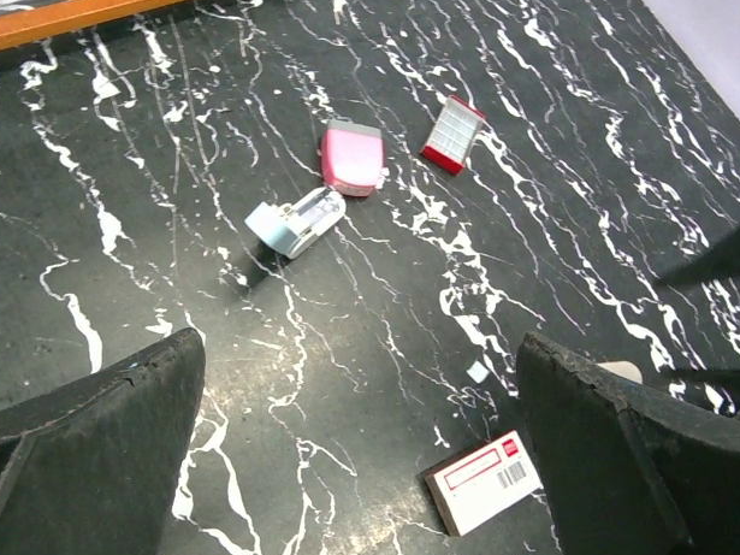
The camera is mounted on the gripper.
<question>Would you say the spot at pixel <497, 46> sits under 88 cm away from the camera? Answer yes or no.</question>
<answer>Yes</answer>
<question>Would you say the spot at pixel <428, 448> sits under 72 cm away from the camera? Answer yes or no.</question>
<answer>Yes</answer>
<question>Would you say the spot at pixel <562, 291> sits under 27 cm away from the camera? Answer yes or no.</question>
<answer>No</answer>
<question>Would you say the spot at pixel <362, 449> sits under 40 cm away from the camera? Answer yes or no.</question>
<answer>Yes</answer>
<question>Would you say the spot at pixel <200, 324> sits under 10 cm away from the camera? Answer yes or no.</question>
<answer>No</answer>
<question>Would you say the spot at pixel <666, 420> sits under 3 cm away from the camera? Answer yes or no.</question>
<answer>No</answer>
